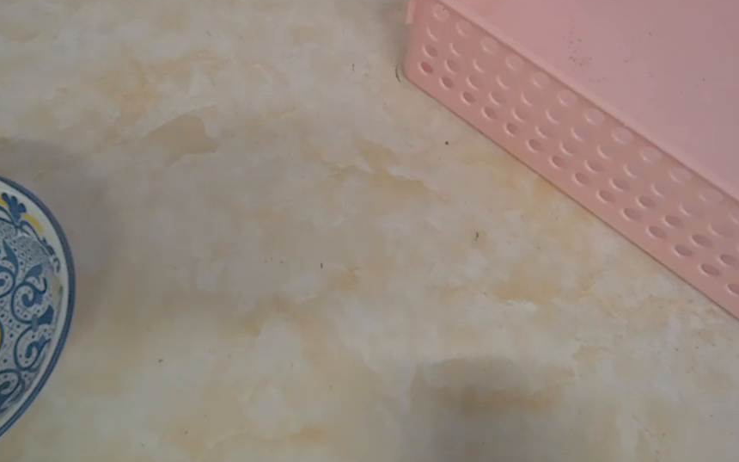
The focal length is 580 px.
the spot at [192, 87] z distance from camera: 326 millimeters
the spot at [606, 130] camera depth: 276 millimeters
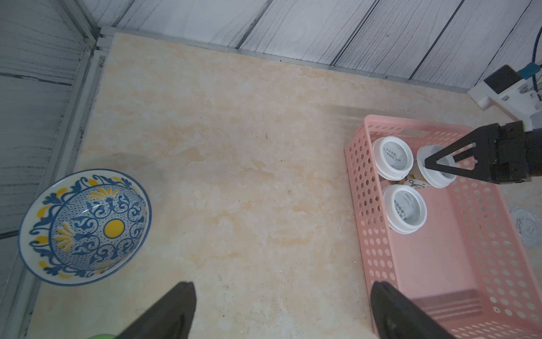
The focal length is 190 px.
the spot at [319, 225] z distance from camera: 325 millimeters
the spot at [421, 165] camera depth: 305 millimeters
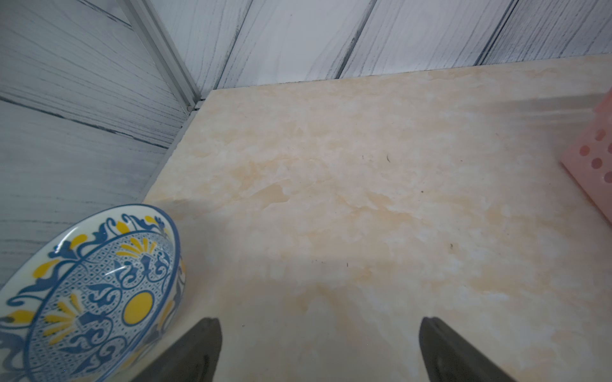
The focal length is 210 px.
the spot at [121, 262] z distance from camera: 178 millimeters
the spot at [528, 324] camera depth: 137 millimeters
